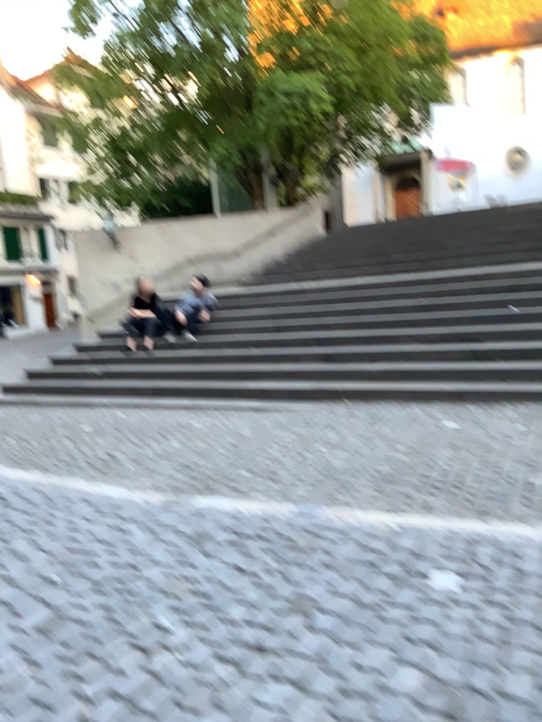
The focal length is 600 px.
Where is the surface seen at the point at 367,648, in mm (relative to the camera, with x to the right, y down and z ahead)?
(347, 1056, 2145)

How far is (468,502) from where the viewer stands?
3.60 m

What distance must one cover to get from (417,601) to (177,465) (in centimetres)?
244

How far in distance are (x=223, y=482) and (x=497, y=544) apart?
6.15ft

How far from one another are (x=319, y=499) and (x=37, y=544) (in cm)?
168

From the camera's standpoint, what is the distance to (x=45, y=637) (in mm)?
2445

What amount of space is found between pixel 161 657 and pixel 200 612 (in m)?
0.29

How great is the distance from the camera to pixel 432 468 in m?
4.25

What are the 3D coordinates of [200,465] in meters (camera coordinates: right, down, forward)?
(-0.52, 0.84, 4.50)

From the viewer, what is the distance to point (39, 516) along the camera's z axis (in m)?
3.87

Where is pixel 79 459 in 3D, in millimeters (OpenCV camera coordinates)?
(-1511, 845, 4758)

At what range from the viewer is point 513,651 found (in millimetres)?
2094

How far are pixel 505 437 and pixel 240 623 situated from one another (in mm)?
2891

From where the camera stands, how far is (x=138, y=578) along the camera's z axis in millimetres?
2840

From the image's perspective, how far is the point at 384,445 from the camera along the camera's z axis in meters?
4.81

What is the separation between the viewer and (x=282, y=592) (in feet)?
8.47

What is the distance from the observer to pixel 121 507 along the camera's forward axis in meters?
3.81
